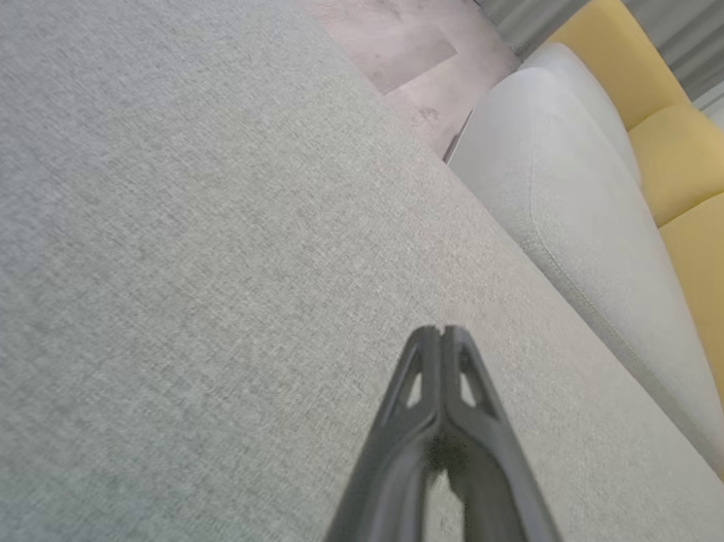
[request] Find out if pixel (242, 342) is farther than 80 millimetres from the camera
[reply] yep
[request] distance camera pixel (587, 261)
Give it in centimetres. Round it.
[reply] 61
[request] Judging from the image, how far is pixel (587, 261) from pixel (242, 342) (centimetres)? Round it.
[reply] 55
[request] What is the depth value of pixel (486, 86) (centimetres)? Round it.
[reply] 222
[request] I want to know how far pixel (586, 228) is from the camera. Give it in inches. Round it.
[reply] 26
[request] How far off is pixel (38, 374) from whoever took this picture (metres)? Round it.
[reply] 0.13
